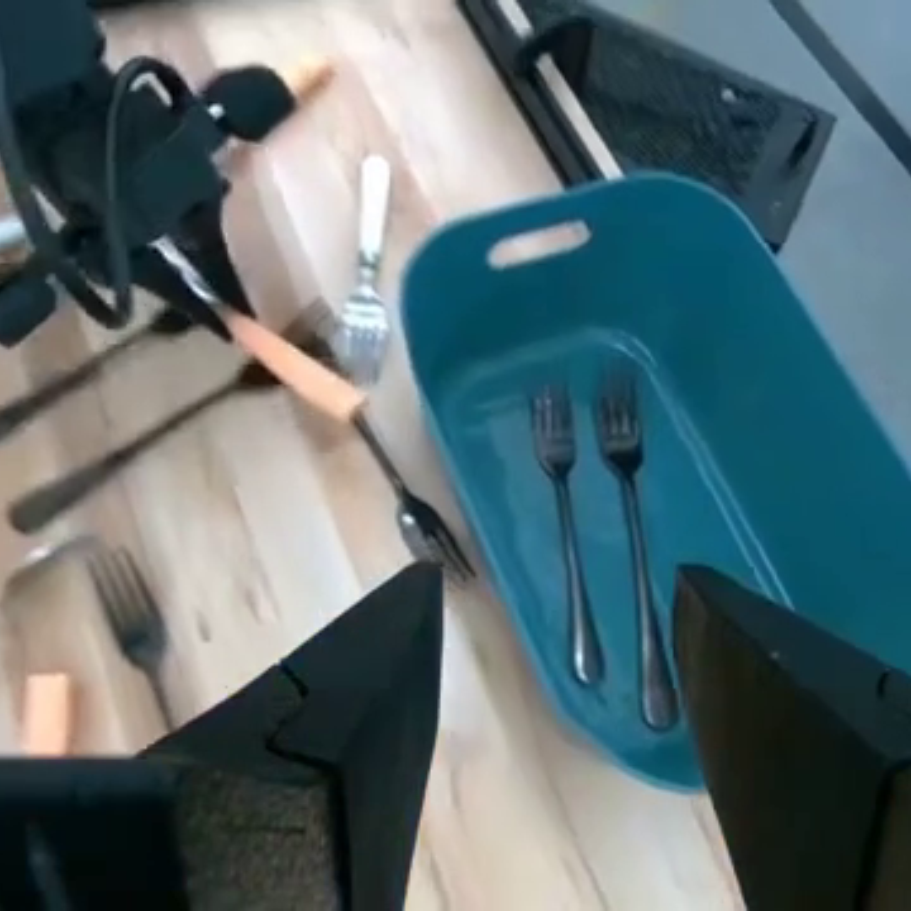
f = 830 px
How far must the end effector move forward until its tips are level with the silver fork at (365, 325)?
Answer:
The silver fork at (365, 325): 40.0 centimetres.
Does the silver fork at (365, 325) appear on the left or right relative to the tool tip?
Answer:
I'd say left.
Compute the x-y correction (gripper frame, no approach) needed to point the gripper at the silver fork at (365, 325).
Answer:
Move 8.3 centimetres to the left and 4.4 centimetres down.
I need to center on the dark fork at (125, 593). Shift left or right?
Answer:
My answer: left.
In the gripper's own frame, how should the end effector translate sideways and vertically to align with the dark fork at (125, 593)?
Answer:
The sideways and vertical offset from the gripper's axis to the dark fork at (125, 593) is 19.5 centimetres to the left and 15.7 centimetres down.
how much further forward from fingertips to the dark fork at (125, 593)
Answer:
27.3 centimetres more.
